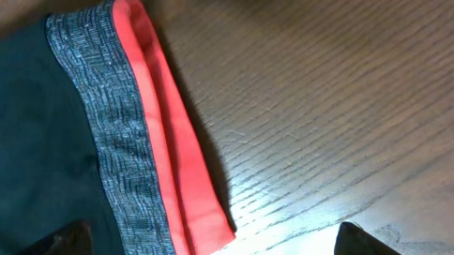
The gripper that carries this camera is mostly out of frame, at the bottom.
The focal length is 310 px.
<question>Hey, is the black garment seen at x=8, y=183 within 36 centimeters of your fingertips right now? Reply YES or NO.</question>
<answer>YES</answer>
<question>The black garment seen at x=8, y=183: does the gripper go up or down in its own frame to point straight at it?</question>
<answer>down</answer>
